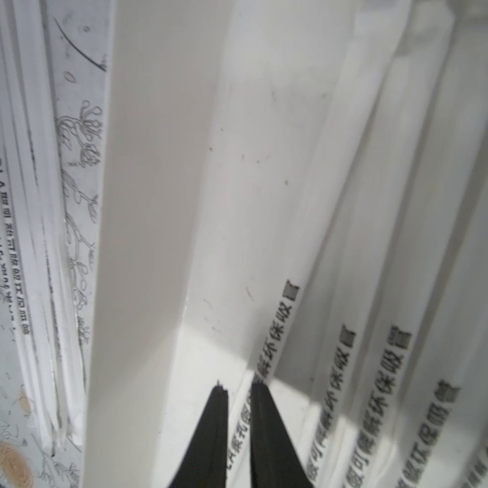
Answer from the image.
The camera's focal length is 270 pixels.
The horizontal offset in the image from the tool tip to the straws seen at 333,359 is 33 millimeters to the right.
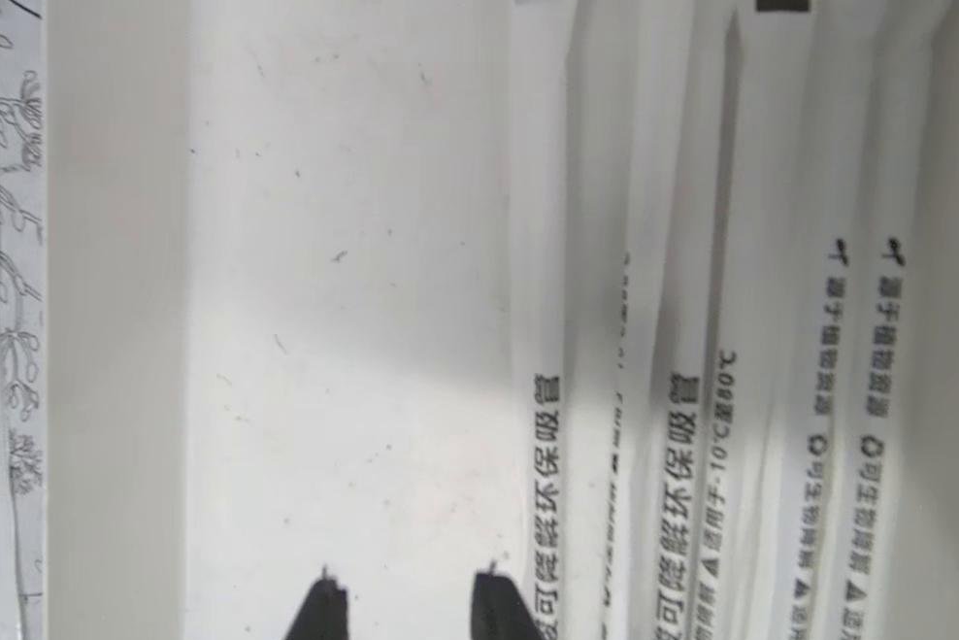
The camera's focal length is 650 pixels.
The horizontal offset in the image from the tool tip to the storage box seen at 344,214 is 17 millimeters to the left.
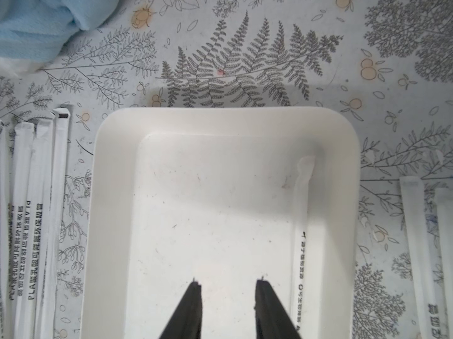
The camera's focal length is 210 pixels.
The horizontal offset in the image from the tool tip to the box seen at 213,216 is 14 millimeters to the left.
